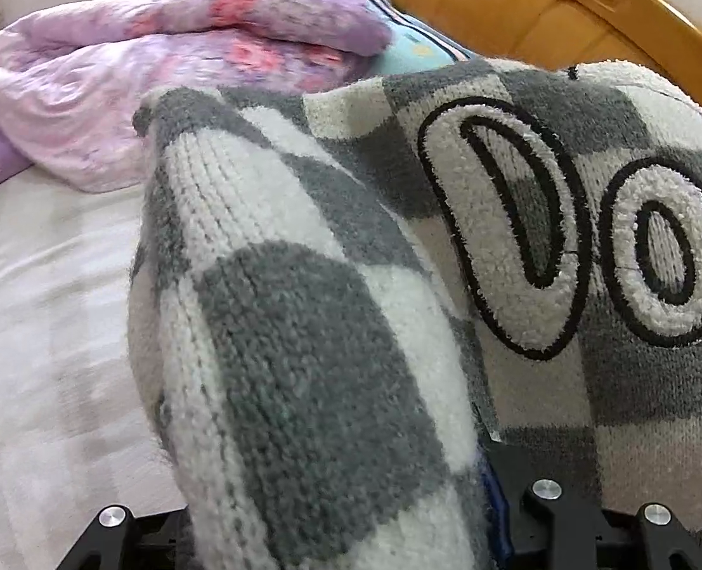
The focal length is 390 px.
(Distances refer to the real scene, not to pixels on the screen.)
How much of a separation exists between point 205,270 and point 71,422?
0.552 meters

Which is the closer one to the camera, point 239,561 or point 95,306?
point 239,561

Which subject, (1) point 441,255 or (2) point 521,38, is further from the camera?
(2) point 521,38

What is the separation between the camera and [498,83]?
0.102 meters

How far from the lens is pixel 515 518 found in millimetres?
62

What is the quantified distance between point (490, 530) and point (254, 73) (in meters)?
0.839

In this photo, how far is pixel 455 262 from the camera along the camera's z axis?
117 millimetres

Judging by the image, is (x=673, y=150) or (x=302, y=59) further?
(x=302, y=59)

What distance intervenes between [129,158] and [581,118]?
30.90 inches

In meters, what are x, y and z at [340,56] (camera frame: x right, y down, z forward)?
(-0.036, -0.556, 0.826)

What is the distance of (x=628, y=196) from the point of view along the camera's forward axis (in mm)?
88

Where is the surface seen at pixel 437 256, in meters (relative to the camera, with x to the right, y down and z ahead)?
(0.027, -0.009, 0.119)

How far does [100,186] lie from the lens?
65.5 centimetres

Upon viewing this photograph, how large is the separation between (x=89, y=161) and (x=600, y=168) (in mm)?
858

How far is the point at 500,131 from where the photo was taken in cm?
10.2

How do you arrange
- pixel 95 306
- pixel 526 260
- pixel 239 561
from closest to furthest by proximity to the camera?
pixel 239 561 < pixel 526 260 < pixel 95 306

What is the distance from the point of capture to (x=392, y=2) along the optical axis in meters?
1.138

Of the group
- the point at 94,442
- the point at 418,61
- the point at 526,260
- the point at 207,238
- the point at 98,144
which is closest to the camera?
the point at 207,238

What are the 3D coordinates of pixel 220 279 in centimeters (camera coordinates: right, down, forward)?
(-2.2, -0.1, 6.3)

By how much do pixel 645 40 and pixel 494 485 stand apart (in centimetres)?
91.6

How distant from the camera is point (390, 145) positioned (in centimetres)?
11.7

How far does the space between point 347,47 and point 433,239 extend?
89.1cm

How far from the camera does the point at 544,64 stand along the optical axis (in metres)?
0.746
